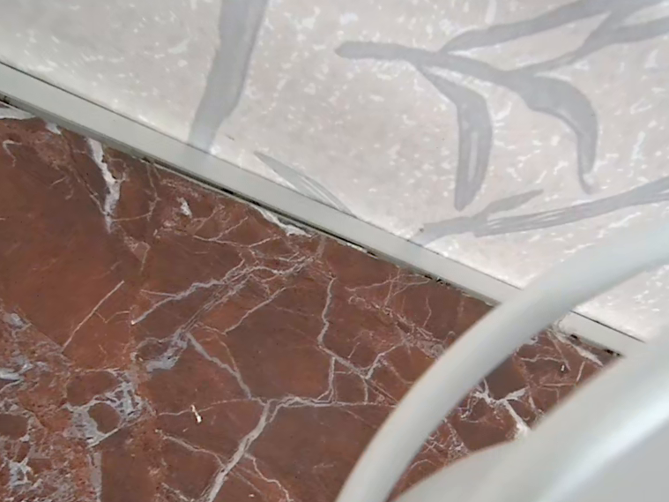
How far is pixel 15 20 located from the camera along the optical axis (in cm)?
41.0

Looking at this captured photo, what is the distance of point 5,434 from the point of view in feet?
1.11

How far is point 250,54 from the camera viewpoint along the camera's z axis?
402mm

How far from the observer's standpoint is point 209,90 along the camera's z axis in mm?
436

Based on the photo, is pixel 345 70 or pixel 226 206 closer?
pixel 345 70

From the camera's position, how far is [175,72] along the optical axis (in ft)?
1.40

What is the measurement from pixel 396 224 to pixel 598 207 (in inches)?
6.24

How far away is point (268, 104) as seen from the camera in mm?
438

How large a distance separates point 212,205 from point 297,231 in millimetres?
69

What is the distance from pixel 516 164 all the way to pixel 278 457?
10.26 inches

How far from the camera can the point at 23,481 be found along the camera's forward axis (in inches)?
13.06

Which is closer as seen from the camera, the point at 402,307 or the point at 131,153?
the point at 131,153

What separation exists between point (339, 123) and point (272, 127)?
0.05 metres

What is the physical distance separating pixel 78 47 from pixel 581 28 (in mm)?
320

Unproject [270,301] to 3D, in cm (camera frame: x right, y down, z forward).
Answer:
(-4.9, 3.7, 44.2)

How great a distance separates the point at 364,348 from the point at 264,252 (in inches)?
4.08

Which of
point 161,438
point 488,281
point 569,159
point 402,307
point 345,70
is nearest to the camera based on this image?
point 161,438

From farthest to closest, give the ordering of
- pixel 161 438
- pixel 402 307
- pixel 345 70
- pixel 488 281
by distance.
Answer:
1. pixel 488 281
2. pixel 402 307
3. pixel 345 70
4. pixel 161 438

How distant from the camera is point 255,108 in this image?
442 millimetres

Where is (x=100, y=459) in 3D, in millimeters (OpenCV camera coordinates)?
(-148, 123, 354)

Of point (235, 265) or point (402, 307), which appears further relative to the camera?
point (402, 307)

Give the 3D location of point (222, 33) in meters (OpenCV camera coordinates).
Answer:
(-0.072, -0.125, 0.393)

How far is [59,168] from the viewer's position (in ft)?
1.35
